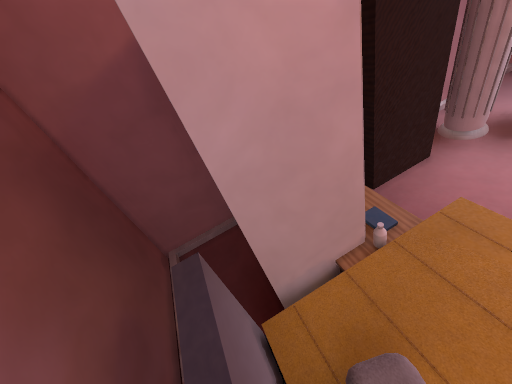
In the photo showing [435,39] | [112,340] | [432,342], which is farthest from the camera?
[435,39]

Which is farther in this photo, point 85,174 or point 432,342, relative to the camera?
point 85,174

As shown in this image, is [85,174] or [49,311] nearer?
[49,311]

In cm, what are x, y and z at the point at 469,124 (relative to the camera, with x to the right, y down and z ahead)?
(235.3, -74.4, 245.0)

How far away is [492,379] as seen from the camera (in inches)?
30.02

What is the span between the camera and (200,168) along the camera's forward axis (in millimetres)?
2211

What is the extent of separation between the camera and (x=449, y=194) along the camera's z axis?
2.073m

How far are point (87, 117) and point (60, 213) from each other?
0.761 meters

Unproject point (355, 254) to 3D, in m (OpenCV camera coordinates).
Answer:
(0.587, 0.369, 1.312)

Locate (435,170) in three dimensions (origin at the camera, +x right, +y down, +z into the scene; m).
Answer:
(1.886, -0.226, 2.336)

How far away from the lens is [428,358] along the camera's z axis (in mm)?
849

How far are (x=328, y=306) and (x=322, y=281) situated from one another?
303mm

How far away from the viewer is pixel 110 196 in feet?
6.586

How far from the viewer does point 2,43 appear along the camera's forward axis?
1.334 metres

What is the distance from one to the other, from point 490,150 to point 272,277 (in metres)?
2.754

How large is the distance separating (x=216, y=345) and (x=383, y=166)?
2302 millimetres

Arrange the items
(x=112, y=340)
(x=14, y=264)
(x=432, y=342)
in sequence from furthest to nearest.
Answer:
(x=112, y=340) → (x=14, y=264) → (x=432, y=342)

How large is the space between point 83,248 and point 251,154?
131.8cm

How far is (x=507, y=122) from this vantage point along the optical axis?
2527 millimetres

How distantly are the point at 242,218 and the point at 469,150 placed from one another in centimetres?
285.0

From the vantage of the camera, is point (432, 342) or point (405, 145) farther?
point (405, 145)

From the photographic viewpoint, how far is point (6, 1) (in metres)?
1.265

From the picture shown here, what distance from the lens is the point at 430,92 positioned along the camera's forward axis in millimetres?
2016
